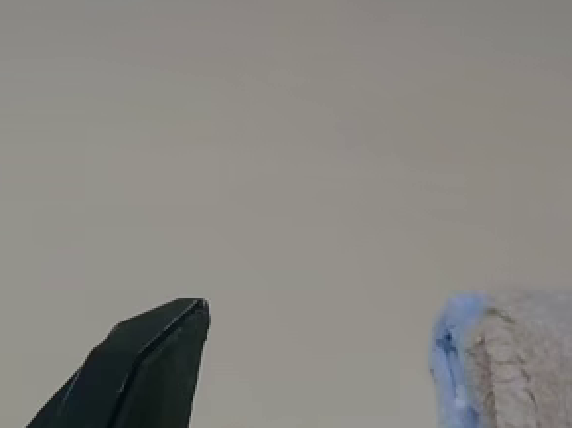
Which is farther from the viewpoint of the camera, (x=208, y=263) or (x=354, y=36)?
(x=354, y=36)

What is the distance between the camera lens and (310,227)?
337 mm

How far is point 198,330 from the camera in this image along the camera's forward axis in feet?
0.368

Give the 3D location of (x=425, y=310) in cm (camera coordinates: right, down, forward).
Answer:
(5.2, 3.7, 28.8)

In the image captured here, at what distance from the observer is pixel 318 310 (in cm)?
28.7

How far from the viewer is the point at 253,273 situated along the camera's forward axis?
1.010 feet

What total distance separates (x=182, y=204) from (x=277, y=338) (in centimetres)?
10.5

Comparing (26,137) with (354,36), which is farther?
(354,36)

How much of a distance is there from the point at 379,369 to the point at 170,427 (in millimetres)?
164

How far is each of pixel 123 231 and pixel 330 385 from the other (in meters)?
0.127

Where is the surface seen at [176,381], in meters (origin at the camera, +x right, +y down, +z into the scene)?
(-0.015, 0.023, 0.105)

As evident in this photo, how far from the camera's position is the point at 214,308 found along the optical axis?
0.287 m

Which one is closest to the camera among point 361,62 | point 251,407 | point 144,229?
point 251,407

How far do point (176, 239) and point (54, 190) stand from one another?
7.4cm

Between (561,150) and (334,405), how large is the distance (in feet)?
0.757

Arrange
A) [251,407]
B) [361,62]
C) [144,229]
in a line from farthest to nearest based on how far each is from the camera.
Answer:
[361,62]
[144,229]
[251,407]

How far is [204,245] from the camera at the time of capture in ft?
1.067

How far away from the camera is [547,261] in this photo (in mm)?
317

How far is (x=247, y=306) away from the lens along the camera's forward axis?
28.8 cm

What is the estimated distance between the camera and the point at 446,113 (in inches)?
17.58

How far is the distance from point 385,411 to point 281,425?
33mm

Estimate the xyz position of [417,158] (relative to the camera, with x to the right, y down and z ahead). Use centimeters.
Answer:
(6.8, -2.7, 39.7)

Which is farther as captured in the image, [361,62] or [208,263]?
[361,62]
